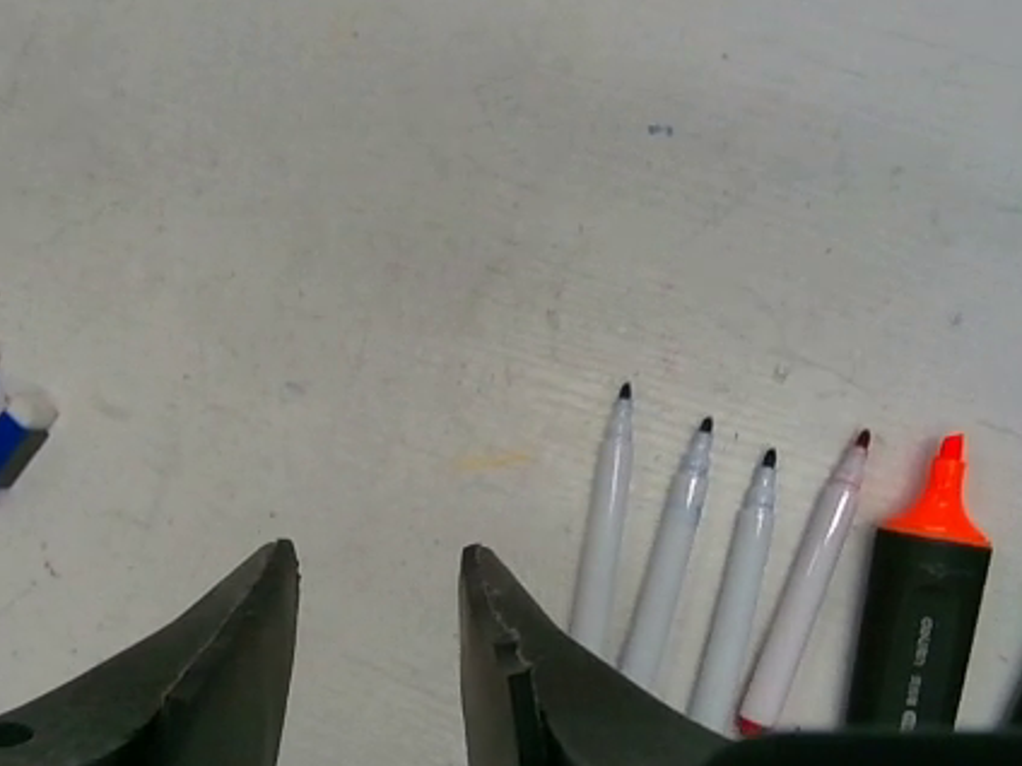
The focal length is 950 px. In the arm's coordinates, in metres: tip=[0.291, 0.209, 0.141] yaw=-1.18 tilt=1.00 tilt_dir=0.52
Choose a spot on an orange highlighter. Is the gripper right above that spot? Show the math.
Orange highlighter: pixel (931, 557)
Going straight down, the gripper lands at: (478, 566)
Gap right in the picture ≈ 0.117 m
Gap up in the picture ≈ 0.004 m
Picture right, in the arm's axes = (cos(yaw), sin(yaw)) = (cos(-1.18), sin(-1.18)) = (0.381, -0.925)
Picture up, in the arm's axes = (-sin(yaw), cos(yaw)) = (0.925, 0.381)
Move = gap right · picture right + gap up · picture up = 0.117 · (0.381, -0.925) + 0.004 · (0.925, 0.381) = (0.048, -0.107) m
New position = tip + move = (0.291, 0.209) + (0.048, -0.107) = (0.339, 0.102) m
Distance to move = √(0.048² + (-0.107)²) = 0.117 m
Lined up (within 0.02 m)? 0.117 ≥ 0.02, so no
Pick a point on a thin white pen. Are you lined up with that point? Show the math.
Thin white pen: pixel (717, 685)
Going straight down, the gripper lands at: (478, 566)
Gap right in the picture ≈ 0.064 m
Gap up in the picture ≈ -0.031 m
Picture right, in the arm's axes = (cos(yaw), sin(yaw)) = (cos(-1.18), sin(-1.18)) = (0.381, -0.925)
Picture up, in the arm's axes = (-sin(yaw), cos(yaw)) = (0.925, 0.381)
Move = gap right · picture right + gap up · picture up = 0.064 · (0.381, -0.925) + (-0.031) · (0.925, 0.381) = (-0.004, -0.071) m
New position = tip + move = (0.291, 0.209) + (-0.004, -0.071) = (0.287, 0.138) m
Distance to move = √((-0.004)² + (-0.071)²) = 0.071 m
Lined up (within 0.02 m)? 0.071 ≥ 0.02, so no
